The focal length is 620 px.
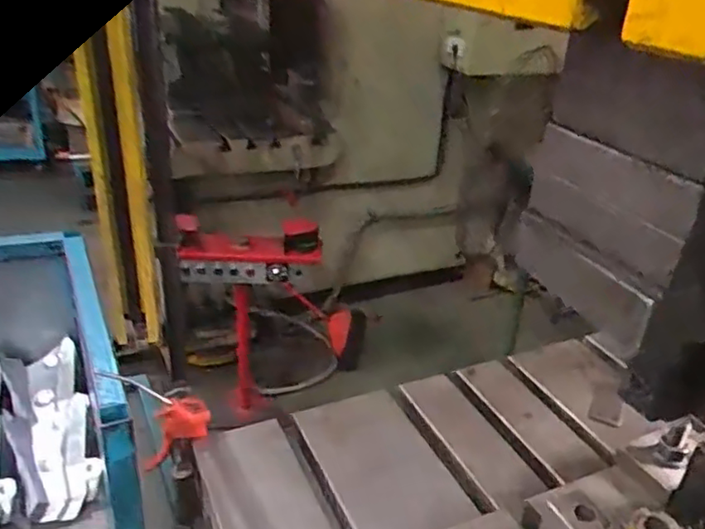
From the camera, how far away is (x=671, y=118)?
0.210 m

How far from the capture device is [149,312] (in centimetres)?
74.4

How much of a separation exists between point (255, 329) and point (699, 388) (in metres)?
1.854

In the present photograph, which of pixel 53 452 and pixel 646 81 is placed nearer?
pixel 646 81

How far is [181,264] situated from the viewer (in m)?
1.735

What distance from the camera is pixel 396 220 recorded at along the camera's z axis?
2.275 meters

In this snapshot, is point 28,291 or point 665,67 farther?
point 28,291

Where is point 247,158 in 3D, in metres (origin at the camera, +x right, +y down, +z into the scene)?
(-0.306, -0.308, 1.825)

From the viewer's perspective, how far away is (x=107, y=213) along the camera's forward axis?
0.696m

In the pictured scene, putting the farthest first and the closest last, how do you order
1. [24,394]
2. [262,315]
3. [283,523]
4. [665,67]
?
1. [262,315]
2. [24,394]
3. [283,523]
4. [665,67]

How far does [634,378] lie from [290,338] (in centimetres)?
186.3

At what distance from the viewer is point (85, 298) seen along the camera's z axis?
1154 millimetres

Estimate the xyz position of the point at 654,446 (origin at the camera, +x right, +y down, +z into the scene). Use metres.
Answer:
(0.362, 0.218, 0.733)

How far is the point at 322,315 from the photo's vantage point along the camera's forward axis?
2348mm

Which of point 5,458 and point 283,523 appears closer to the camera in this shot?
point 283,523

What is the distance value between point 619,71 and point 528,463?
67.1cm

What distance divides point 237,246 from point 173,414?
3.313 feet

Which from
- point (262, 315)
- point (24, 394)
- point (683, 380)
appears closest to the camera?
point (683, 380)

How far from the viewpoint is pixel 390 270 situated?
2.383 m

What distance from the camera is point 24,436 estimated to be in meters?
1.151

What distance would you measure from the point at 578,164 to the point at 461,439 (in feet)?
2.036

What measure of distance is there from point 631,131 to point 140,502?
0.839 m

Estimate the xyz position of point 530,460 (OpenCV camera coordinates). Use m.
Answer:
(0.231, 0.254, 0.798)
